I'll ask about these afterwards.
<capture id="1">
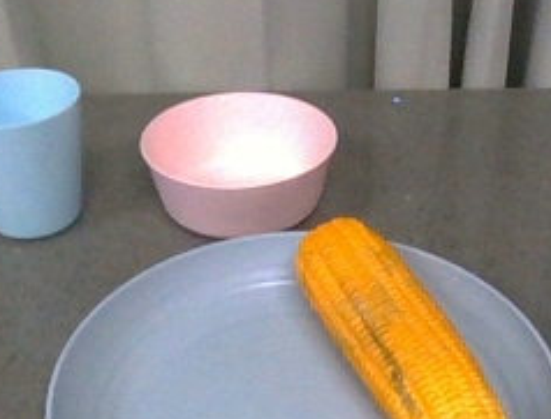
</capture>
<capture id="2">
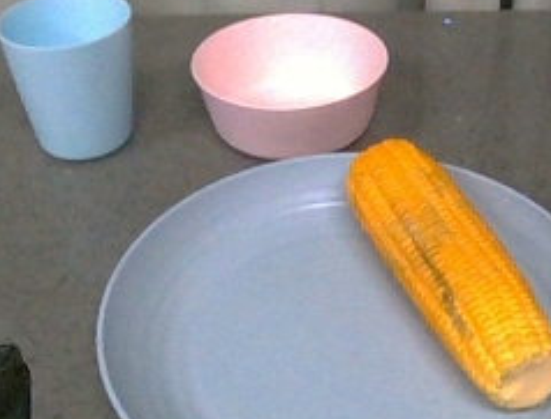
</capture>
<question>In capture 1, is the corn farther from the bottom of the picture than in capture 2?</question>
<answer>No.</answer>
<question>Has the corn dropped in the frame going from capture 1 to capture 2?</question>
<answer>No.</answer>
